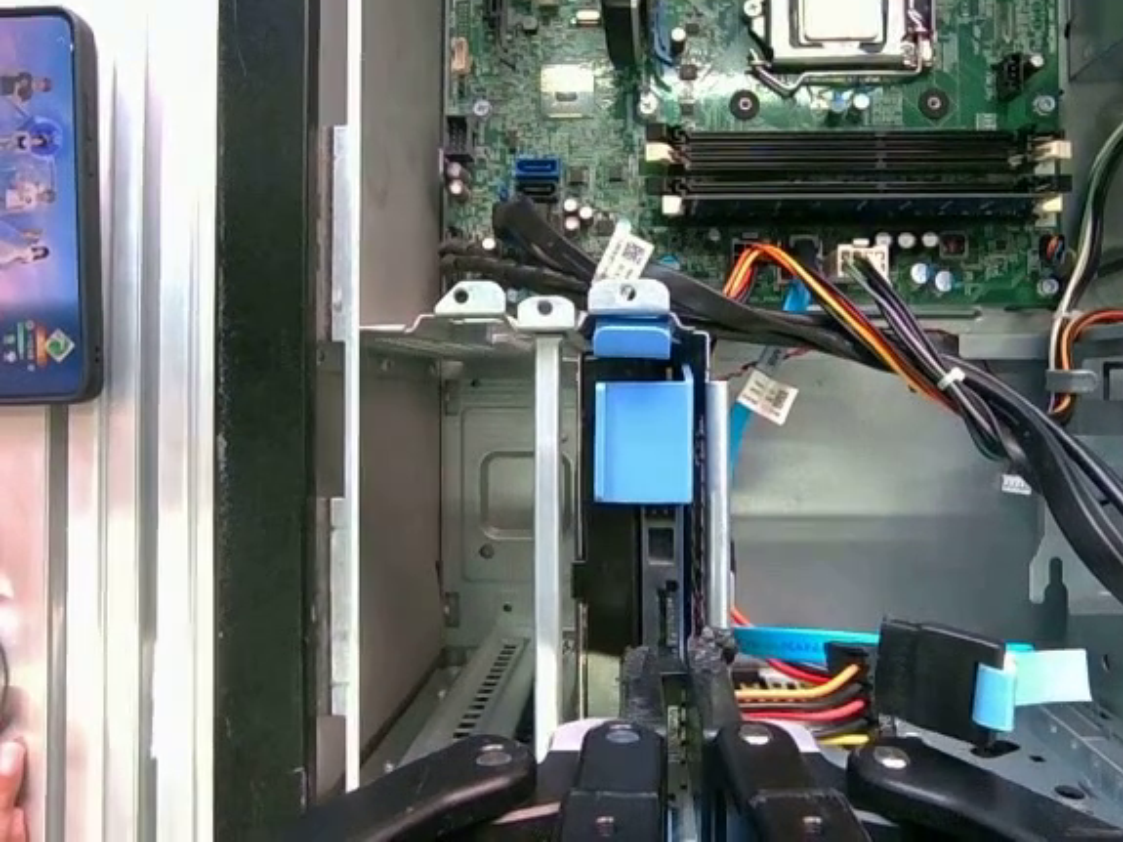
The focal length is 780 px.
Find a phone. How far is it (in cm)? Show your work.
Location: (45, 208)
Edge pixels: (51, 8), (51, 401)
Size in pixels = 401 - 8 = 393 px
True size ~ 16.5 cm
Distance from the camera = focal length * true size / size in pixels = 780 * 16.5 / 393 = 32.7 cm
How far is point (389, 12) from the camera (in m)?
0.240
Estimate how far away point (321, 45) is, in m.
0.157
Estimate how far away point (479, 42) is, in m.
0.311
